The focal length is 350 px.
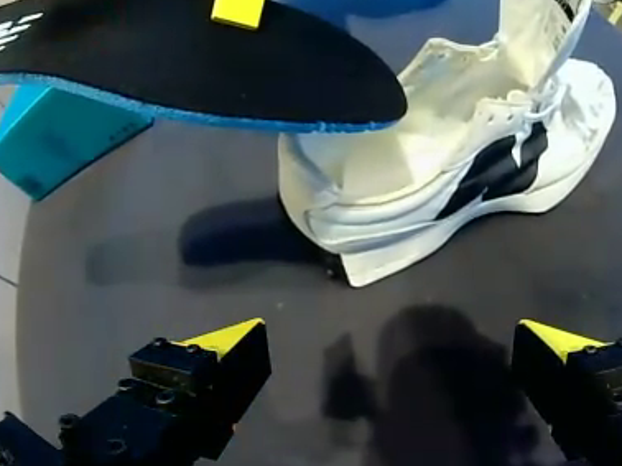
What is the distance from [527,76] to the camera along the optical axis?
0.588ft

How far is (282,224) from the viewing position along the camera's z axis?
0.296 m

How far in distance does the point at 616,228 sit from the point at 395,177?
0.627ft

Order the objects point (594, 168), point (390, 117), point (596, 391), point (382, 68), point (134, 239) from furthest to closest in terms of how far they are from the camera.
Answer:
point (134, 239) > point (594, 168) > point (382, 68) > point (390, 117) > point (596, 391)

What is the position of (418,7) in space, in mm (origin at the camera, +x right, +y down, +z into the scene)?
(129, -297, 372)

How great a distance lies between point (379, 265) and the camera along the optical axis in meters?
0.240

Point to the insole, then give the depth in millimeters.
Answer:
(168, 56), 100 millimeters

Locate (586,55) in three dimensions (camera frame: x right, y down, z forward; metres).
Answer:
(0.305, -0.201, 0.264)

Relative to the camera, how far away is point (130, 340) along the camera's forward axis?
0.302 m

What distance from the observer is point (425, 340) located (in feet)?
0.731

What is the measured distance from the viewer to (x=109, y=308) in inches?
12.86

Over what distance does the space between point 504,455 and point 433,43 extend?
0.882 feet

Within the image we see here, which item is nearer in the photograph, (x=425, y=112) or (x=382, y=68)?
(x=382, y=68)

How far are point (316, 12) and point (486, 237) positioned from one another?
396 millimetres

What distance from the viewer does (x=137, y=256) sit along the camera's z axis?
0.340 meters

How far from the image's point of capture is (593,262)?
0.196 m

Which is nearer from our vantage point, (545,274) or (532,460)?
(532,460)

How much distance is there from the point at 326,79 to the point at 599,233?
236 mm

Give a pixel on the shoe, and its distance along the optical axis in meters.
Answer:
(454, 162), 0.169 meters
